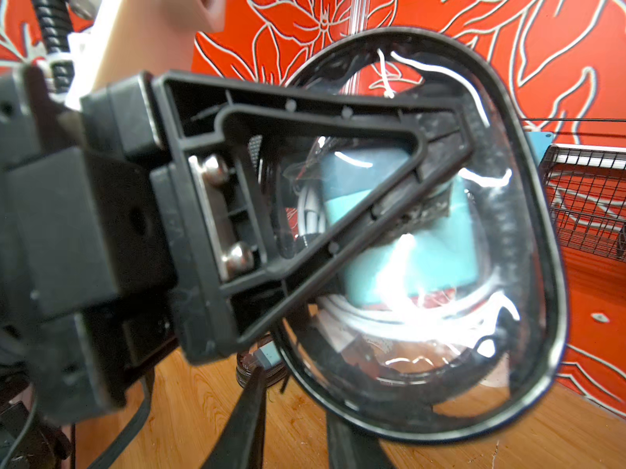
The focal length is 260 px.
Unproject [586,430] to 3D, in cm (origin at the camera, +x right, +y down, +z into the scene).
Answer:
(43.4, 29.1, 45.4)

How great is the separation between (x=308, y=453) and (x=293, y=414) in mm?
57

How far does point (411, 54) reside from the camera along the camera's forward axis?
0.090 metres

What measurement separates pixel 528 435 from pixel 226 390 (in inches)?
18.80

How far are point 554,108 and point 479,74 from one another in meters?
0.587

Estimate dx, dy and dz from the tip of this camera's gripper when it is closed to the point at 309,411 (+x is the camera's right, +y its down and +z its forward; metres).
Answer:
(-0.002, 0.213, 0.325)

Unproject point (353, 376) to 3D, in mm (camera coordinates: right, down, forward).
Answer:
(12, 39, 80)

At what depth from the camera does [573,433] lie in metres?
0.448

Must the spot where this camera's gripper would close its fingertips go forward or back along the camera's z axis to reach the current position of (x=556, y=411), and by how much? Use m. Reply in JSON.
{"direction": "forward", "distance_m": 0.384}

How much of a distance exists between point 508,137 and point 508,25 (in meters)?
0.642

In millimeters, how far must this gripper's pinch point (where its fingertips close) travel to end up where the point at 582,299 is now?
663

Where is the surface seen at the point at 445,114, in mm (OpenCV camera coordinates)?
(39, -33, 80)

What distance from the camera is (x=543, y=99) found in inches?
19.90

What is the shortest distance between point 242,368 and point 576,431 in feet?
1.779

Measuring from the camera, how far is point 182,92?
7.1 centimetres

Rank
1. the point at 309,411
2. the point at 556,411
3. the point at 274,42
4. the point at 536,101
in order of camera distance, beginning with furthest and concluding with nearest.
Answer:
1. the point at 274,42
2. the point at 536,101
3. the point at 556,411
4. the point at 309,411

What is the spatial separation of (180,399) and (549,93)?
2.646 feet

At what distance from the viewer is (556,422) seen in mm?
459

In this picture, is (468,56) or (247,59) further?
(247,59)

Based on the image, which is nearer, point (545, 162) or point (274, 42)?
point (545, 162)

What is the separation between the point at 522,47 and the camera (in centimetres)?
51.1

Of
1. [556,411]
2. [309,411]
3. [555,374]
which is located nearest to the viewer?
[555,374]

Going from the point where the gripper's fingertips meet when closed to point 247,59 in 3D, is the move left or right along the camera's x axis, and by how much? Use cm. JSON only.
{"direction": "left", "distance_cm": 14.2}

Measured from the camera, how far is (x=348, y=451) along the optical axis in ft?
0.211

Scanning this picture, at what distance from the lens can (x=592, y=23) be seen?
446 millimetres

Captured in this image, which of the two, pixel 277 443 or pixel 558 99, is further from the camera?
pixel 558 99

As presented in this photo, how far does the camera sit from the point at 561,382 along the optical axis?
1.837 feet
